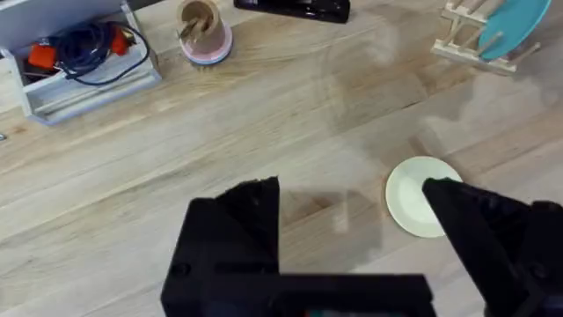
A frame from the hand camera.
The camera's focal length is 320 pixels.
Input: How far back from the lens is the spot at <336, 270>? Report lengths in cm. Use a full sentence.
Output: The spot at <336, 270> lies at roughly 44 cm from the camera.
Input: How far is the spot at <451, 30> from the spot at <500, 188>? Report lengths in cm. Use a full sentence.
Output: The direct distance between the spot at <451, 30> and the spot at <500, 188> works out to 26 cm.
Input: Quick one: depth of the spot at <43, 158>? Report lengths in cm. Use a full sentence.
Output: Along the camera's viewing axis, the spot at <43, 158> is 47 cm out.
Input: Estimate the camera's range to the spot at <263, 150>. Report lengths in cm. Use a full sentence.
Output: The spot at <263, 150> lies at roughly 47 cm from the camera.
